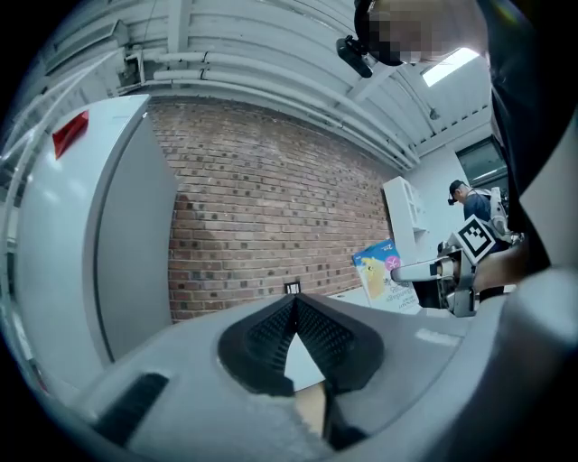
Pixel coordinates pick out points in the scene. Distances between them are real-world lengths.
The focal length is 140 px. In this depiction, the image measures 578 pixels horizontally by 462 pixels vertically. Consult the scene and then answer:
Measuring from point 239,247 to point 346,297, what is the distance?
0.83 metres

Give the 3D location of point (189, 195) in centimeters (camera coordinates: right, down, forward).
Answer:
(-66.7, -21.7, 72.5)

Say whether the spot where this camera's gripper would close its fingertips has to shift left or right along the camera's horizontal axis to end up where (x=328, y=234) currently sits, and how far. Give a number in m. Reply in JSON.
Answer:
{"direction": "right", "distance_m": 0.276}

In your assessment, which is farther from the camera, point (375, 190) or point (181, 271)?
point (375, 190)

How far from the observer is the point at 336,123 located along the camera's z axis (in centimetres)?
133.6

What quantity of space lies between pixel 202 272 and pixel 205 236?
0.21 metres

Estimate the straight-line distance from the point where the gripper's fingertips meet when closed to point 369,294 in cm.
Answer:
18.5

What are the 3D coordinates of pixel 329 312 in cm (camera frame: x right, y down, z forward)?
(2.2, 5.2, 7.6)

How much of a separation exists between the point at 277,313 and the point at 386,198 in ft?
6.56

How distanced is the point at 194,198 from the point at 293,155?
0.88 meters

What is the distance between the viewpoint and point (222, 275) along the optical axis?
2.393 ft

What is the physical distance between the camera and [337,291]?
41.01 inches

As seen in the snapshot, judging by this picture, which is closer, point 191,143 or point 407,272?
point 407,272

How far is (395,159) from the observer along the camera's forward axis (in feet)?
6.35

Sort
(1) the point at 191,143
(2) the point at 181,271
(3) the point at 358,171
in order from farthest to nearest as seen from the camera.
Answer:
1. (3) the point at 358,171
2. (1) the point at 191,143
3. (2) the point at 181,271

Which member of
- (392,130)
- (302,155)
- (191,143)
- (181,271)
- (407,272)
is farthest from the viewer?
(392,130)

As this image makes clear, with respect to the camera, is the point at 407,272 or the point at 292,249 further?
the point at 292,249

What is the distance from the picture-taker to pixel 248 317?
7.5 centimetres

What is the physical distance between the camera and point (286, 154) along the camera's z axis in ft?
3.63

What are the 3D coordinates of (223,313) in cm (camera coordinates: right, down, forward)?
(-4.7, 5.7, 7.7)

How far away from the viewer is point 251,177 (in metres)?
0.93

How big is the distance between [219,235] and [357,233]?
119.5cm

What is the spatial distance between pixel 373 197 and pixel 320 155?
85.6cm

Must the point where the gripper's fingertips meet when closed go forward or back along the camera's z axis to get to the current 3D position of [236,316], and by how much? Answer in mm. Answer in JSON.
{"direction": "back", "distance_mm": 35}

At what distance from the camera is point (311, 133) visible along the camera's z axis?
1.32 metres

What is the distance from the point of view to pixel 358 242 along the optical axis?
4.151 feet

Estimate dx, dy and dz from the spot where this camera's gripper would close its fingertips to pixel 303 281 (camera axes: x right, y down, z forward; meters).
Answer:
(0.061, 0.326, 0.830)
